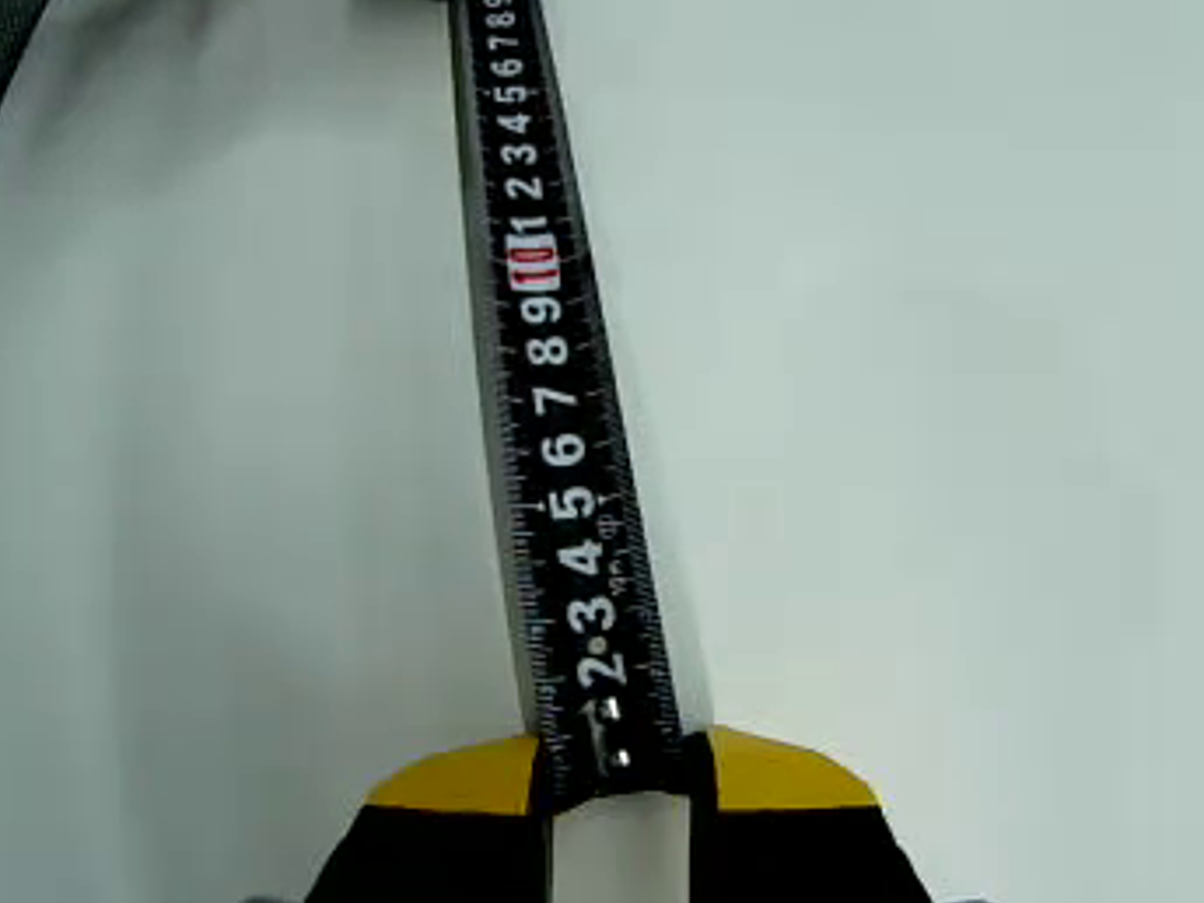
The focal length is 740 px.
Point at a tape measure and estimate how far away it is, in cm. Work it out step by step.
Pixel: (572, 547)
Edge pixels: (488, 396), (609, 374)
Size in the image = sqrt((609 - 488)^2 + (396 - 374)^2) = 123 px
Actual size ≈ 2.1 cm
Depth = focal length * actual size / size in the image = 740 * 2.1 / 123 = 12.6 cm
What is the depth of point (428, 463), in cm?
14.3
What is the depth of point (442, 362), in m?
0.150
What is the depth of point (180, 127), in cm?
17.4
